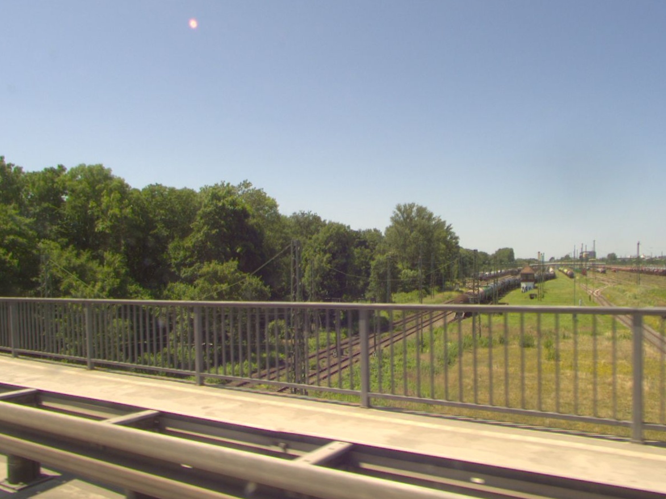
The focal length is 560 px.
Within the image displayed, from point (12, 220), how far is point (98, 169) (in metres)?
18.4

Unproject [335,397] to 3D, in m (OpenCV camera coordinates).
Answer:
(0.18, 10.27, 39.57)

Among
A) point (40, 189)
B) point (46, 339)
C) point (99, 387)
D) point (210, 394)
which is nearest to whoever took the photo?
point (99, 387)

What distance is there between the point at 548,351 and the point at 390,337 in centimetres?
5428

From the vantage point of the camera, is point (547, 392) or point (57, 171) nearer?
point (547, 392)

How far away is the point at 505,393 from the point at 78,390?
3935 centimetres

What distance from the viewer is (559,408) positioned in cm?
3702

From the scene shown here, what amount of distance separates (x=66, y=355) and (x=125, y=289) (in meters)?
55.9

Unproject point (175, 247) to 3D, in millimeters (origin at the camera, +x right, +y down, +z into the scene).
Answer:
(-21667, -210, 76899)

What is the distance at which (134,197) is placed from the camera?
7781cm

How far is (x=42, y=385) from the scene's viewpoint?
23.0ft

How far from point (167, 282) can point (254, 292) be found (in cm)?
1917

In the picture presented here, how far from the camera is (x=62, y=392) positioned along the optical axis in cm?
656

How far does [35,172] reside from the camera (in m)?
79.4

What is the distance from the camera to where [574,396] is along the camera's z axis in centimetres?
4005

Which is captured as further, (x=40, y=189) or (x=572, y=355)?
(x=40, y=189)

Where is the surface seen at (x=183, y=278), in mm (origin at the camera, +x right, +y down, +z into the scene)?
(-20242, 3841, 75144)

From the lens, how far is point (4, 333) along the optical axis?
9.72m

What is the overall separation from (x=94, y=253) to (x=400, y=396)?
50803mm

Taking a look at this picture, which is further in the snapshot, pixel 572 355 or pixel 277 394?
pixel 572 355

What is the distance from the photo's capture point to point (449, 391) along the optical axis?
42.6 meters

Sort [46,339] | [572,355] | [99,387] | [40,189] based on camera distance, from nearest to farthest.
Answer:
1. [99,387]
2. [46,339]
3. [572,355]
4. [40,189]

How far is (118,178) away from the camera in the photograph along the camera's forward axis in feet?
258
